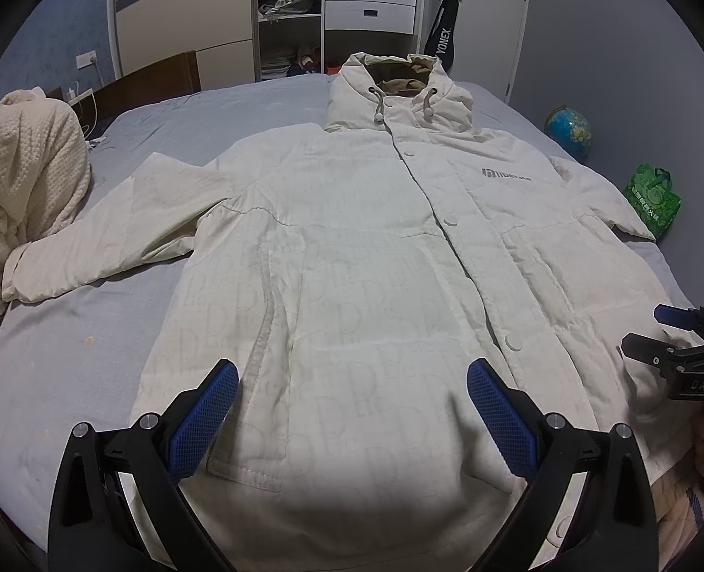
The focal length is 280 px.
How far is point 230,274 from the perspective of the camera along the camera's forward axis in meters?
0.187

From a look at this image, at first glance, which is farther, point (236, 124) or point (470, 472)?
point (236, 124)

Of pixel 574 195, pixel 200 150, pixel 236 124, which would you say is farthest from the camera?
pixel 236 124

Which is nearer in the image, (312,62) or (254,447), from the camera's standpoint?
(254,447)

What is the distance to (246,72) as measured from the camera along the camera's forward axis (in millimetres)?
1121

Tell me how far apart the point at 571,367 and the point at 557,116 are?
5.290 ft

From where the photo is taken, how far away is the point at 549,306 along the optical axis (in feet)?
0.621

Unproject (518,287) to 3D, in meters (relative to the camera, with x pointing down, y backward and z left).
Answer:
(0.001, -0.205, -0.138)

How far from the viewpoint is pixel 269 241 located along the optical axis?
221 mm

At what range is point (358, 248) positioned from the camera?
0.751ft

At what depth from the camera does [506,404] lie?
0.253 feet

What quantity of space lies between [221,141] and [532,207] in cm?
53.3

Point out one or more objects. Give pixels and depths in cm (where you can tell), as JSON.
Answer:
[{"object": "globe", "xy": [567, 131], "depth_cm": 98.4}, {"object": "green bag", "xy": [653, 200]}, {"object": "cream knitted blanket", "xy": [29, 176]}, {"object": "large cream hooded coat", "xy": [354, 260], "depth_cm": 21.7}]

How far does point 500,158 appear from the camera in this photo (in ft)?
1.204

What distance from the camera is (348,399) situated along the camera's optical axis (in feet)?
0.441

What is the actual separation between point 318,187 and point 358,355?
0.681ft

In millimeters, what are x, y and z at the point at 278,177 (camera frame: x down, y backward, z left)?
(-122, -294, 82)

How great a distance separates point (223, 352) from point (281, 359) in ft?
0.123
